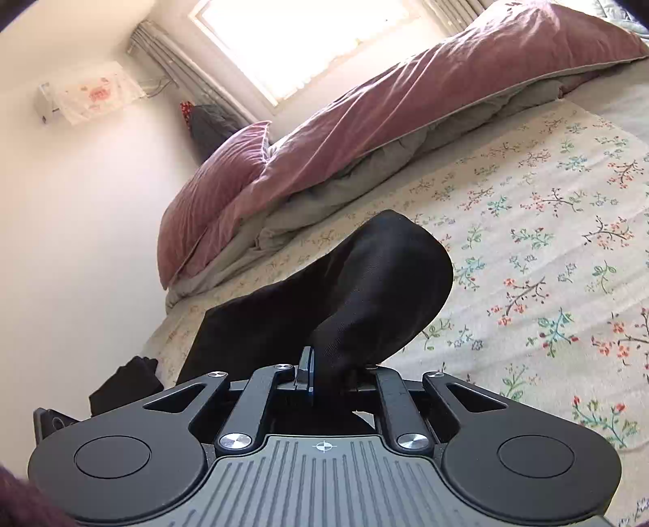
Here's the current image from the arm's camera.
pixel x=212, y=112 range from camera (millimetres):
2117
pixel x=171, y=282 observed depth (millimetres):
1084
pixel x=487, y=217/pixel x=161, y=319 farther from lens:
pixel x=161, y=319
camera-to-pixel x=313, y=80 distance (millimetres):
2066
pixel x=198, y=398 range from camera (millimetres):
70
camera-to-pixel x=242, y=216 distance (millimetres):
754
